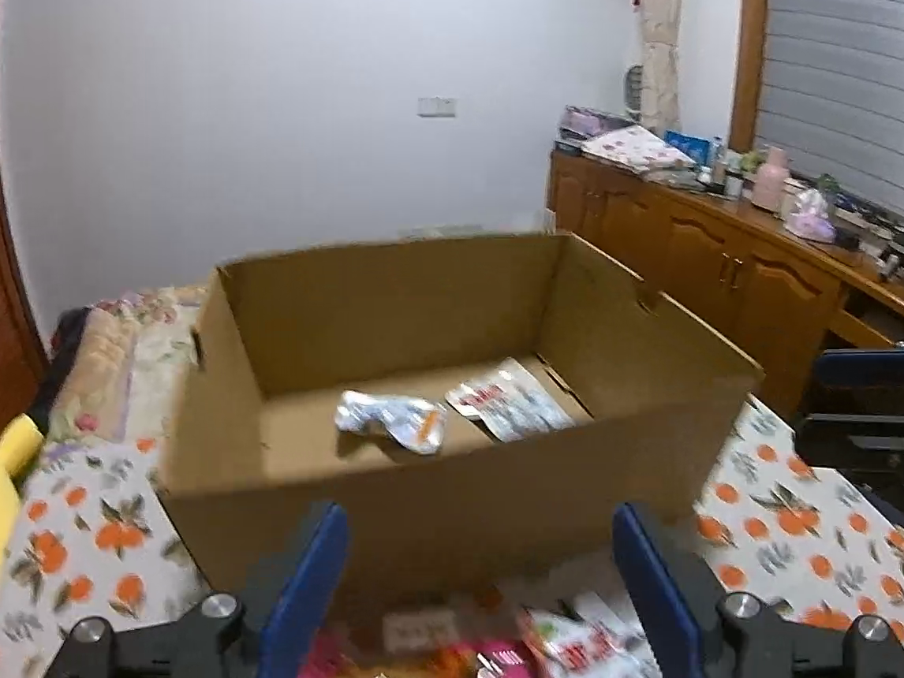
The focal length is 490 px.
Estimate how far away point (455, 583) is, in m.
0.246
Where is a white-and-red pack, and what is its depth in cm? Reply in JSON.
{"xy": [589, 663], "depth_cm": 21.1}
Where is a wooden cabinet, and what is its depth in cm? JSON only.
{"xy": [707, 269], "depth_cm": 149.2}
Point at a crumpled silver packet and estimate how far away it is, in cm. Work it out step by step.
Pixel: (392, 416)
Edge pixels: (339, 402), (444, 433)
Span in pixels = √((444 − 339)² + (433 − 402)²) = 109 px
Actual span ≈ 8.5 cm
Depth = focal length × actual span ÷ span in pixels = 490 × 8.5 ÷ 109 = 38.2 cm
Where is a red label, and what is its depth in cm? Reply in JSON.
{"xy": [510, 403], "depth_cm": 39.3}
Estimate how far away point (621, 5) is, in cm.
181.1
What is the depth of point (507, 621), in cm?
24.5
